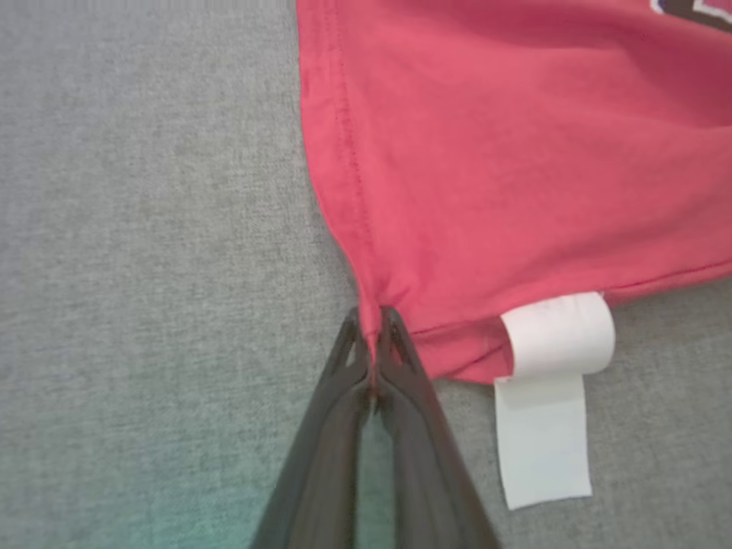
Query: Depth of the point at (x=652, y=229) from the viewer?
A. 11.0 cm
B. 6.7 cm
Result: A. 11.0 cm
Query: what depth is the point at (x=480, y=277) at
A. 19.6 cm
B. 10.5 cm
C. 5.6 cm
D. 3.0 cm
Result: B. 10.5 cm
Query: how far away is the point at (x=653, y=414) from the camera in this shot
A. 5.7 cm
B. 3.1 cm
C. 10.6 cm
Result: C. 10.6 cm
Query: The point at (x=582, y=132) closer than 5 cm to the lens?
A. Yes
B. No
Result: B. No
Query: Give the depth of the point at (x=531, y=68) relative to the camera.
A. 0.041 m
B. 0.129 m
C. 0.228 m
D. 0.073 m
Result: B. 0.129 m
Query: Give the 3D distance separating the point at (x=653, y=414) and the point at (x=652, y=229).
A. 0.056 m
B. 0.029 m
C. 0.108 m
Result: A. 0.056 m
